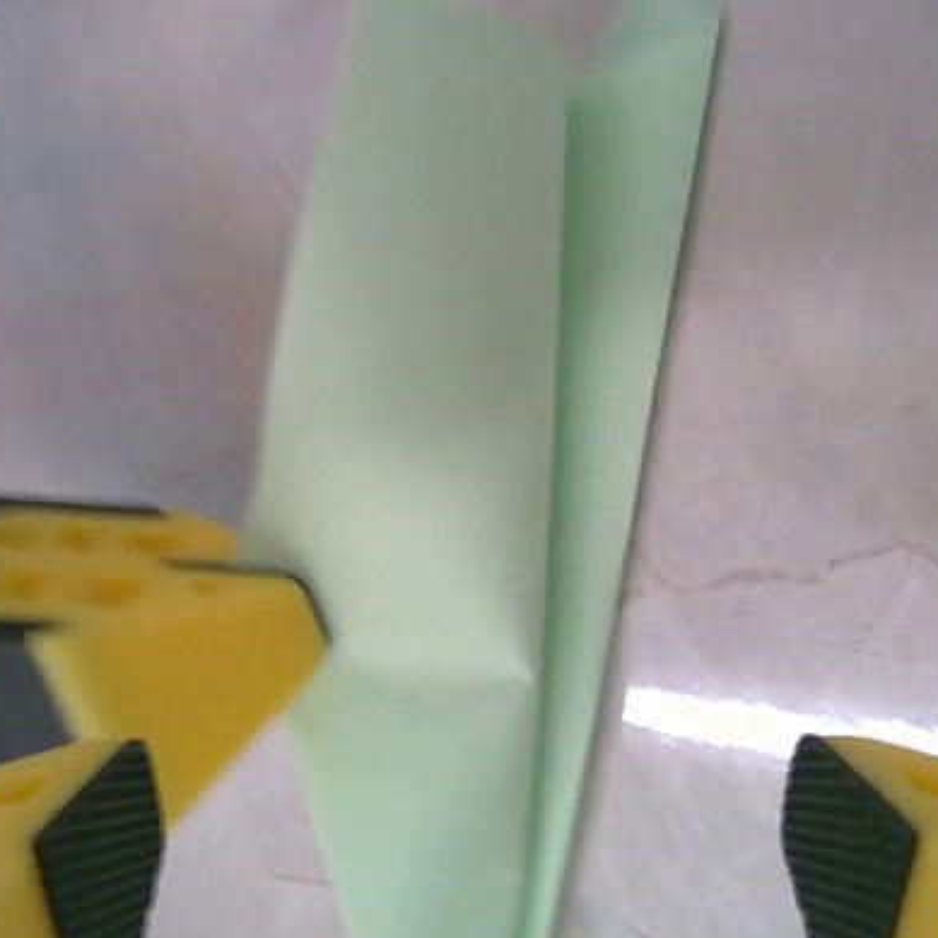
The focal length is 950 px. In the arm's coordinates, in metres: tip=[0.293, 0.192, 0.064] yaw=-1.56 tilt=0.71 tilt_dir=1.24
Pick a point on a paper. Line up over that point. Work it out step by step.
Paper: at (469, 401)
Spot straight below the gripper: (719, 595)
Gap right in the picture ≈ -0.031 m
Gap up in the picture ≈ 0.027 m
Picture right, in the arm's axes = (cos(yaw), sin(yaw)) = (cos(-1.56), sin(-1.56)) = (0.011, -1.000)
Picture up, in the arm's axes = (-sin(yaw), cos(yaw)) = (1.000, 0.011)
Move = gap right × picture right + gap up × picture up = -0.031 × (0.011, -1.000) + 0.027 × (1.000, 0.011) = (0.027, 0.031) m
New position = tip + move = (0.293, 0.192) + (0.027, 0.031) = (0.320, 0.223) m
Length of the move = √(0.027² + 0.031²) = 0.041 m
Already lined up (within 0.02 m)? 0.041 ≥ 0.02, so no
